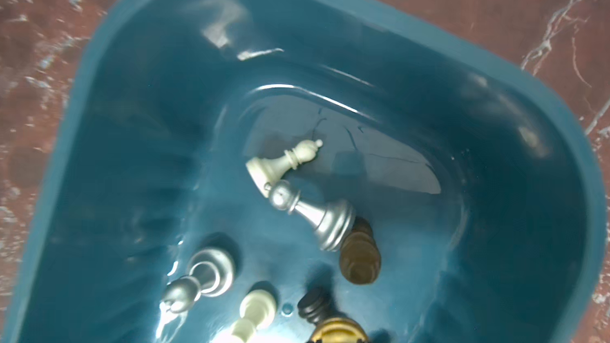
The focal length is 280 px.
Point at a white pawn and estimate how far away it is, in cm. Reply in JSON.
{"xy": [268, 170], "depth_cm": 13.2}
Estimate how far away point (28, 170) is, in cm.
15.6
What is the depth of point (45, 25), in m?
0.148
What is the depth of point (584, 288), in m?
0.081
